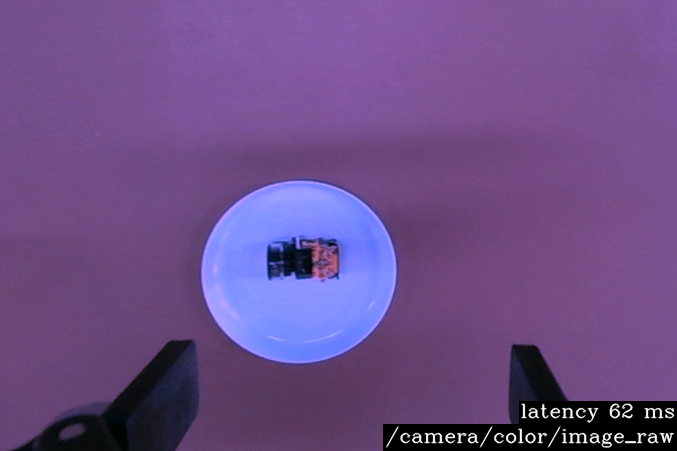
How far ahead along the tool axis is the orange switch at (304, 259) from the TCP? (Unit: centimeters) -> 33.2
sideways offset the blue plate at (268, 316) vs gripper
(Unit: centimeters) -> left by 11.1
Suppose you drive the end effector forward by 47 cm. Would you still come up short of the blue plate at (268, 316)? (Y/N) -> N
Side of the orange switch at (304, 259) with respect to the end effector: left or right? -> left
